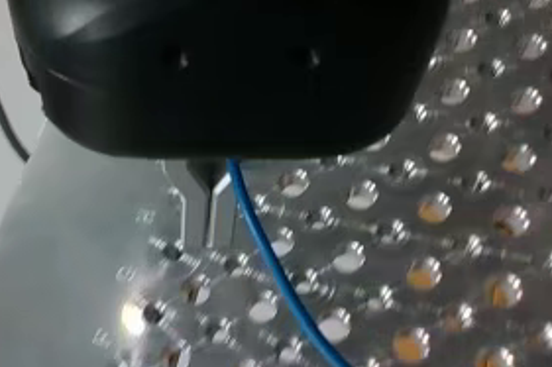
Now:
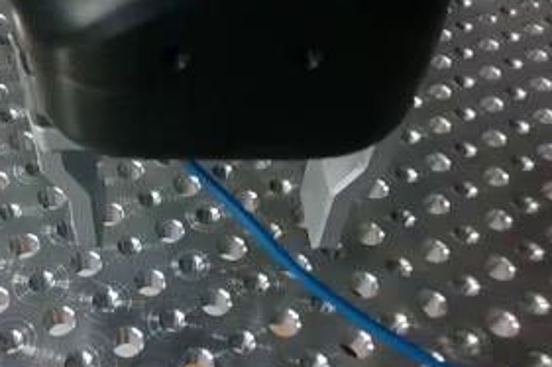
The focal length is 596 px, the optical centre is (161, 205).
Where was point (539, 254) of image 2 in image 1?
out of view
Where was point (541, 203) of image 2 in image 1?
out of view
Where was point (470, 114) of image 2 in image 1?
out of view
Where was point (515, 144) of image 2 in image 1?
out of view
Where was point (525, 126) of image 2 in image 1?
out of view
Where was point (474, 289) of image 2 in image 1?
out of view
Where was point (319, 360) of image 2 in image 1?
out of view
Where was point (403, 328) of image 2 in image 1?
out of view
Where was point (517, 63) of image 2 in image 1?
out of view
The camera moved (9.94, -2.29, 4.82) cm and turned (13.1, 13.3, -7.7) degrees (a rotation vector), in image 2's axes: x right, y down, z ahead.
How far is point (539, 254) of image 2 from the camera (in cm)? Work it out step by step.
Same point in image 1: out of view, so can't triangulate
Estimated depth ≈ 19.0 cm
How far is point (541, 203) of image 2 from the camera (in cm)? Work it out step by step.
Same point in image 1: out of view, so can't triangulate
Estimated depth ≈ 20.3 cm
